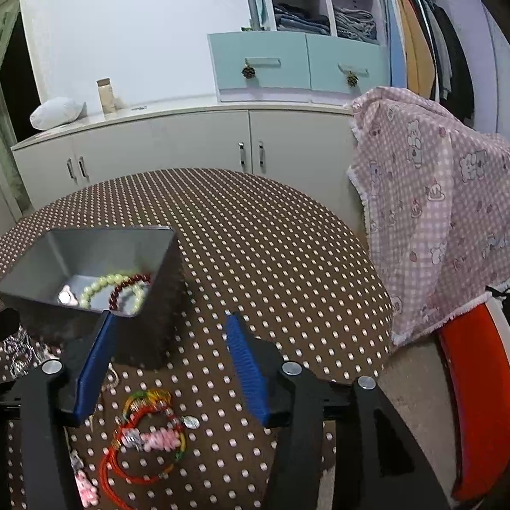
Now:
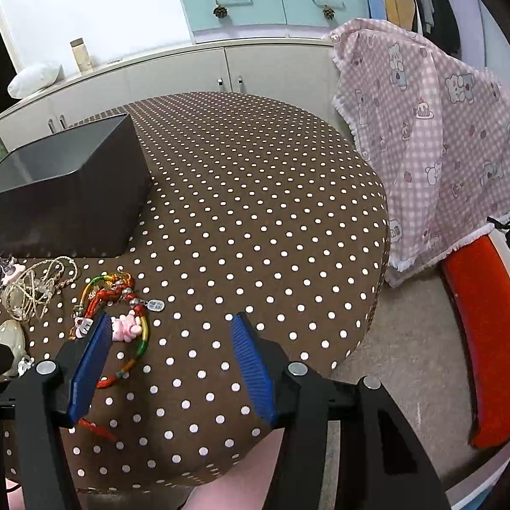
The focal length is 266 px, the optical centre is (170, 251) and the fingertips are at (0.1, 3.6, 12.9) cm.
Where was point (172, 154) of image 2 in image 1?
[201, 252]
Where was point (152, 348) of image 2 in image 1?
[188, 457]
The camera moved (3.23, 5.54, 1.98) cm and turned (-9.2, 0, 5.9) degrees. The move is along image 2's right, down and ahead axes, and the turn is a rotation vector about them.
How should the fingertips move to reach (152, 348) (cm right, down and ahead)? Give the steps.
In image 1: (188, 457)
Lens distortion: too large to triangulate
Depth ≈ 12.7 cm
Right of the camera ≈ -0.9 cm
Down from the camera ≈ 4.8 cm
From the fingertips = (right, down, depth) − fingertips = (-0.9, 4.8, 12.7) − (0.1, 3.6, 12.9) = (-1.0, 1.2, -0.2) cm
Is that point where the fingertips would close? maybe
